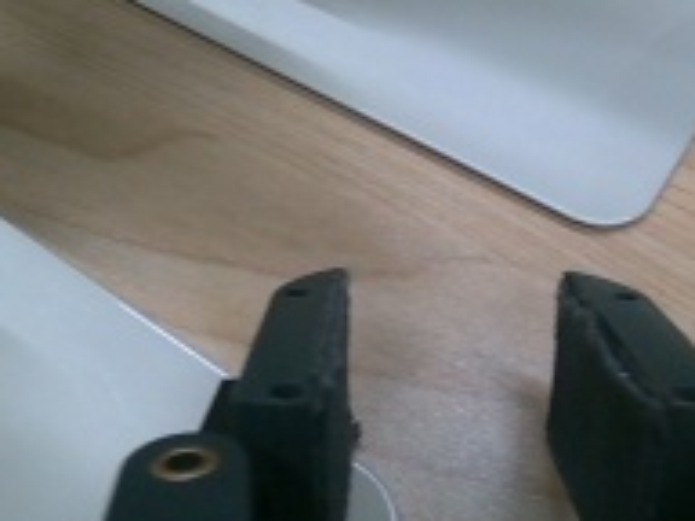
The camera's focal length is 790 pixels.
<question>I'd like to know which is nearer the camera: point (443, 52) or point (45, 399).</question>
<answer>point (45, 399)</answer>
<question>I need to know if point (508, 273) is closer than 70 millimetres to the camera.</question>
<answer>no</answer>
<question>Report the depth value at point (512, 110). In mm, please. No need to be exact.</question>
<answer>140 millimetres</answer>
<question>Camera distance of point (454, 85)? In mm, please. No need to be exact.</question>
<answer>144 millimetres</answer>
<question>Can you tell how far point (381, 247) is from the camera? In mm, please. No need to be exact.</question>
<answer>126 millimetres</answer>
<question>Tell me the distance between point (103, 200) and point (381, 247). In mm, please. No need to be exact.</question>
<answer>47 millimetres</answer>
